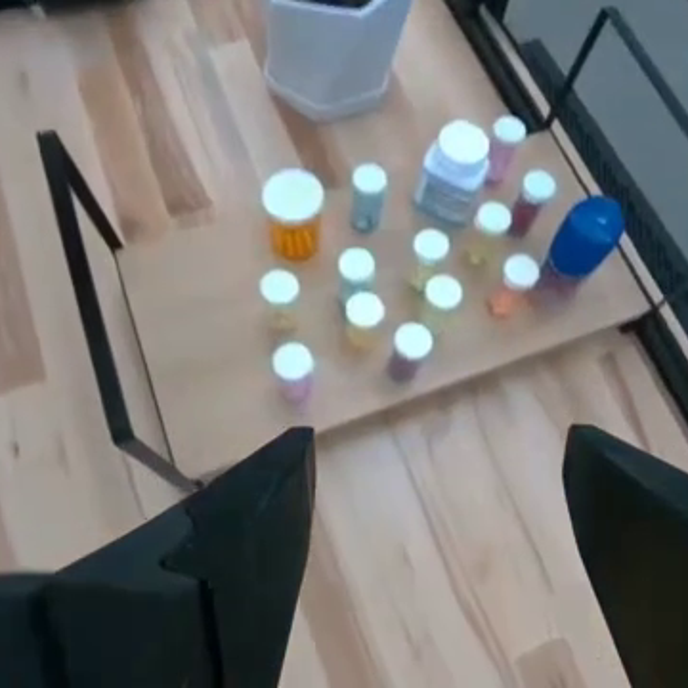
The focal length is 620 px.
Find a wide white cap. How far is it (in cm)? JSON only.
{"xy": [293, 192], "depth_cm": 45.4}
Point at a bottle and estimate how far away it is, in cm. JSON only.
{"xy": [455, 161], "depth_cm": 46.0}
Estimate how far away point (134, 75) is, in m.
0.616
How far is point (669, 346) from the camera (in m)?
0.549
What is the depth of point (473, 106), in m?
0.644
